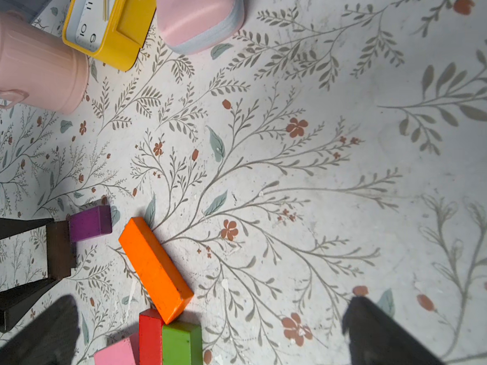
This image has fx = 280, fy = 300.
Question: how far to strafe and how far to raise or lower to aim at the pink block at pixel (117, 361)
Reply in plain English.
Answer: Jog 9.2 cm left and 18.6 cm down.

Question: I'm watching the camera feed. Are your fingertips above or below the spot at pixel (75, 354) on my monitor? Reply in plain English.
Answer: The fingertips appear above the spot at pixel (75, 354) in the image.

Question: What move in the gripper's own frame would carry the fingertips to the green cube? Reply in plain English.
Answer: About 2.7 cm left, 13.1 cm down and 7.0 cm forward.

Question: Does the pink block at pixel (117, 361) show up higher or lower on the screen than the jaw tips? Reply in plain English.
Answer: In the frame, the pink block at pixel (117, 361) appears lower than the jaw tips.

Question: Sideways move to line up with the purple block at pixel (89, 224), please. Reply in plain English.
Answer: 14.1 cm left, more or less.

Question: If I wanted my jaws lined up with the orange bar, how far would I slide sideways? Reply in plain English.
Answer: Looks like 4.6 cm left.

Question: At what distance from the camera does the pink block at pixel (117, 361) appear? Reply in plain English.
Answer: Depth: 25.5 cm.

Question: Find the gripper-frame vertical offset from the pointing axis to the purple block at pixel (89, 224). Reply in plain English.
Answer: For the arm to point straight at the purple block at pixel (89, 224), its up/down shift in the gripper frame is 11.3 cm down.

